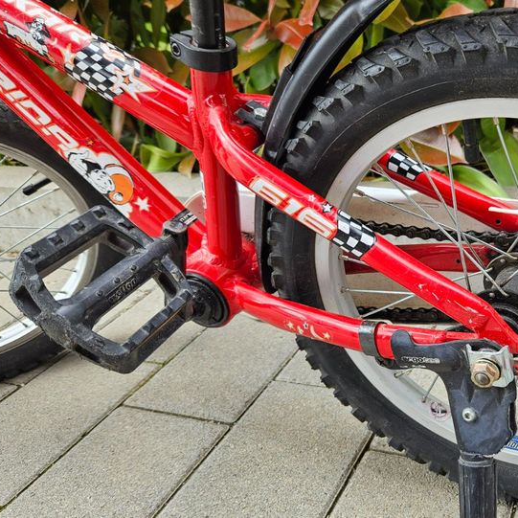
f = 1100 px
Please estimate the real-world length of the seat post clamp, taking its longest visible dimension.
50 mm end to end.

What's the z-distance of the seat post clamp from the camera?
Close to 796 mm.

